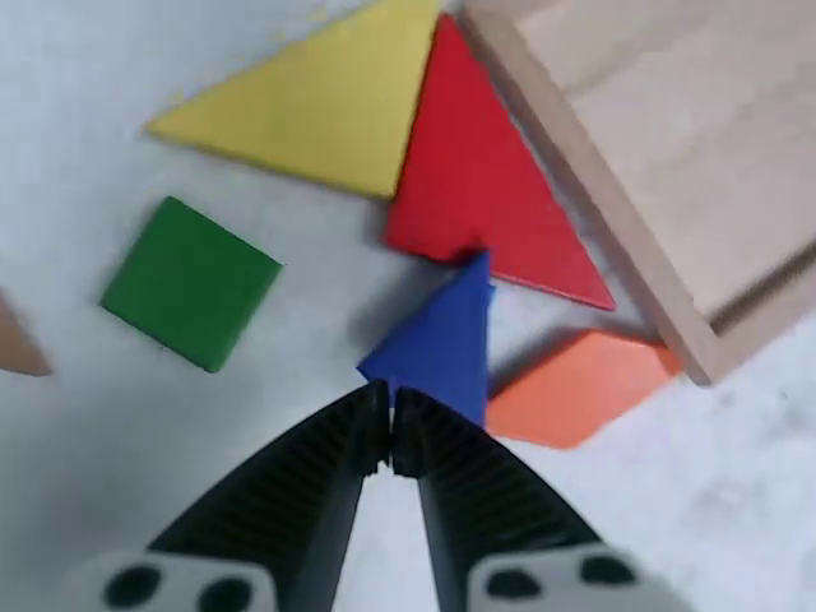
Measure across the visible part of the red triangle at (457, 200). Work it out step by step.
Physical span ≈ 4.8 cm
Endpoints: (386, 241), (533, 159)
Span in pixels = √((533 - 386)² + (241 - 159)²) = 168 px
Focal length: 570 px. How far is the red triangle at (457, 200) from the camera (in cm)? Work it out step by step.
Depth = focal length × physical span / span in pixels = 570 × 4.8 / 168 = 16.3 cm
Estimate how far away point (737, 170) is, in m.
0.17
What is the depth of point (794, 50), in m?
0.17
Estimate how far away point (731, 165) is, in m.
0.17
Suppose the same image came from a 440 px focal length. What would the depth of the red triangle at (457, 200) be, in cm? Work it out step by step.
Depth = focal length × physical span / span in pixels = 440 × 4.8 / 168 = 12.6 cm
